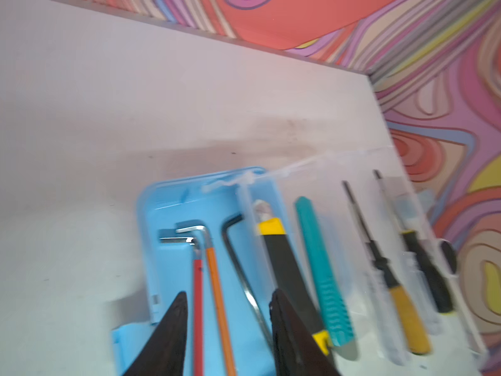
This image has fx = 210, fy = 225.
To wedge a folded napkin into the gap between the blue handle at (333, 311) and the small screwdriver at (413, 326), which side of the blue handle at (333, 311) should it go against, from the camera's view: left or right?
A: left B: right
B: right
If this photo were rotated 180 degrees, which side of the small screwdriver at (413, 326) would the blue handle at (333, 311) be on: right or left?
A: left B: right
B: right
